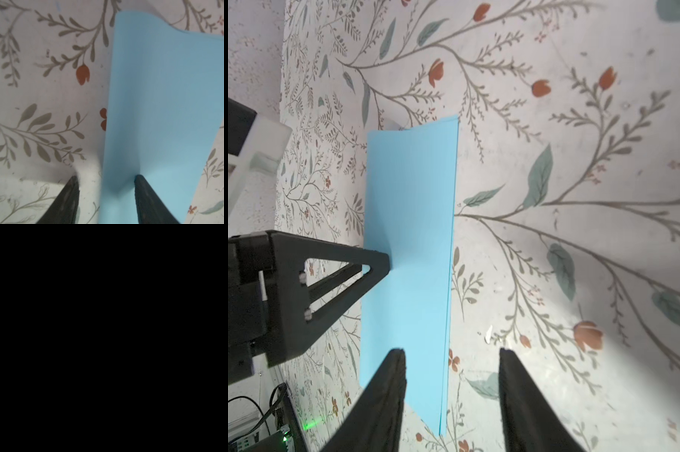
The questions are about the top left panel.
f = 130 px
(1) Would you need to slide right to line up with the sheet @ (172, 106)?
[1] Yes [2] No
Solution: [1]
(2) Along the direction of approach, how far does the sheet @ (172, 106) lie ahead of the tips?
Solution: 16 millimeters
